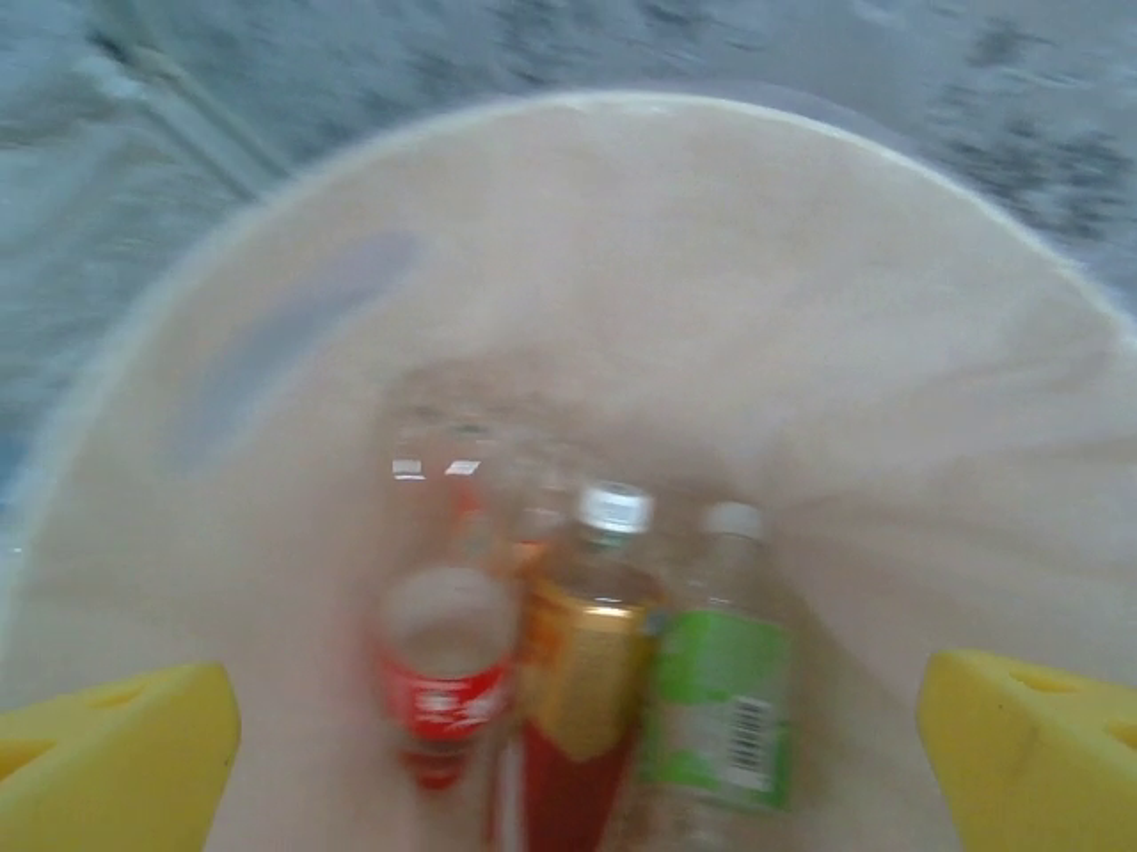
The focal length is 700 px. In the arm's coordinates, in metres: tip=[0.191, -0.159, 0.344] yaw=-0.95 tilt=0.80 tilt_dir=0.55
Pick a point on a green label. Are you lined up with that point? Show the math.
Green label: at (716, 737)
Where the gripper would land if lowered vertically: (540, 684)
Offset right in the picture ≈ 0.070 m
Offset up in the picture ≈ -0.022 m
Picture right, in the arm's axes = (cos(yaw), sin(yaw)) = (cos(-0.95), sin(-0.95)) = (0.582, -0.813)
Picture up, in the arm's axes = (-sin(yaw), cos(yaw)) = (0.813, 0.582)
Move = offset right × picture right + offset up × picture up = 0.070 × (0.582, -0.813) + (-0.022) × (0.813, 0.582) = (0.023, -0.070) m
Goal = tip + move = (0.191, -0.159) + (0.023, -0.070) = (0.214, -0.229) m
Length of the move = √(0.023² + (-0.070)²) = 0.074 m
Lined up (within 0.02 m)? 0.074 ≥ 0.02, so no
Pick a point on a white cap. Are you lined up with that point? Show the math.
White cap: at (613, 506)
Where the gripper would land if lowered vertically: (540, 684)
Offset right in the picture ≈ 0.033 m
Offset up in the picture ≈ 0.076 m
Picture right, in the arm's axes = (cos(yaw), sin(yaw)) = (cos(-0.95), sin(-0.95)) = (0.582, -0.813)
Picture up, in the arm's axes = (-sin(yaw), cos(yaw)) = (0.813, 0.582)
Move = offset right × picture right + offset up × picture up = 0.033 × (0.582, -0.813) + 0.076 × (0.813, 0.582) = (0.081, 0.017) m
Goal = tip + move = (0.191, -0.159) + (0.081, 0.017) = (0.272, -0.142) m
Length of the move = √(0.081² + 0.017²) = 0.083 m
Lined up (within 0.02 m)? 0.083 ≥ 0.02, so no
